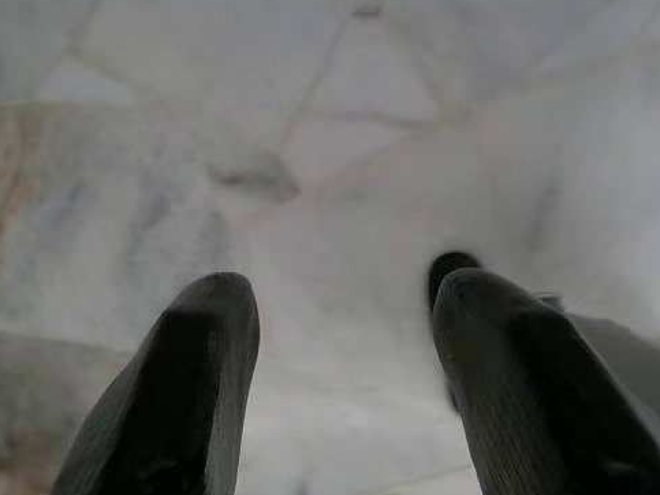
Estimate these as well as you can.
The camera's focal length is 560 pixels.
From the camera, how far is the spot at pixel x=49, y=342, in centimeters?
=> 76.5 centimetres.
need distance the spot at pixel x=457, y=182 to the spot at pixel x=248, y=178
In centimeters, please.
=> 25.6 centimetres.
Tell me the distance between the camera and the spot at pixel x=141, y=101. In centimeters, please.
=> 72.7 centimetres.
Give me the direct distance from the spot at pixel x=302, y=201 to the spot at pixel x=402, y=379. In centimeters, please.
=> 24.8 centimetres.
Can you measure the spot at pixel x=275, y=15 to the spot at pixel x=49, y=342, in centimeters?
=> 54.0 centimetres.
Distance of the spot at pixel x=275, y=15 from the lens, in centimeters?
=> 69.6 centimetres.
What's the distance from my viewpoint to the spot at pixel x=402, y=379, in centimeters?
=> 67.5 centimetres.
